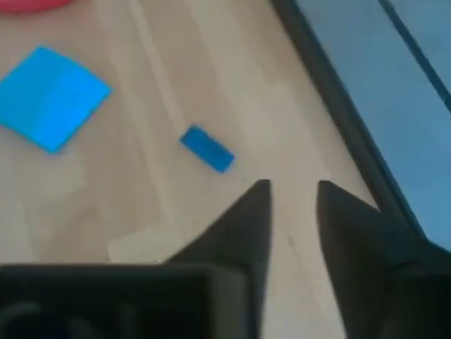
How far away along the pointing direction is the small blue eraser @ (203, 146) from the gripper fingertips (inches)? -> ~8.0 in
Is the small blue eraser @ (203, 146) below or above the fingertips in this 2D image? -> above
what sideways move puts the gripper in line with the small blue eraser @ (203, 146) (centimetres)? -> 6.1 cm to the left
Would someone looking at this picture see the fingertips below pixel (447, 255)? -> no
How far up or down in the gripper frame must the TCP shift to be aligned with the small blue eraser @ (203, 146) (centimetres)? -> 5.4 cm down
